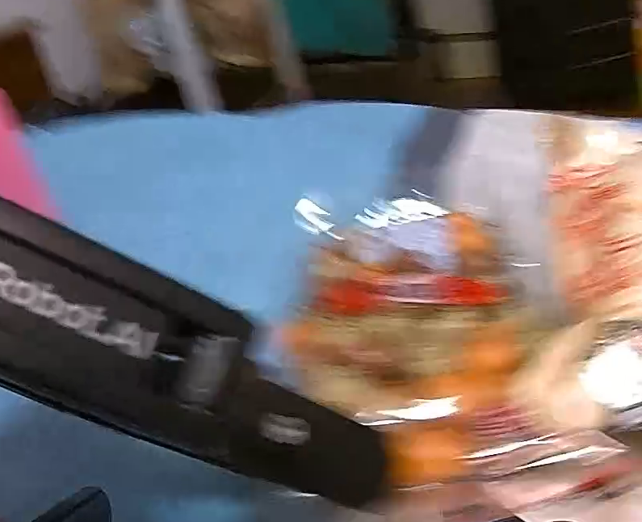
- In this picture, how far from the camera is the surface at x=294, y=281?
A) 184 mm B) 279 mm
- B) 279 mm
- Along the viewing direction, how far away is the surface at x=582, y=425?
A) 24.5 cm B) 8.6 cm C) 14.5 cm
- C) 14.5 cm
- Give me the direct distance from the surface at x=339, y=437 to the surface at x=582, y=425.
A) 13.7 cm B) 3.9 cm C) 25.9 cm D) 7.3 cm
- D) 7.3 cm
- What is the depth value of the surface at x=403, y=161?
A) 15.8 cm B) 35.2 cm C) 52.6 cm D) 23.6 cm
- B) 35.2 cm
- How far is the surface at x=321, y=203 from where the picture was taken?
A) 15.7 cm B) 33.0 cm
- B) 33.0 cm
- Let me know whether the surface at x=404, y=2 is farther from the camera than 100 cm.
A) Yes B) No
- A) Yes
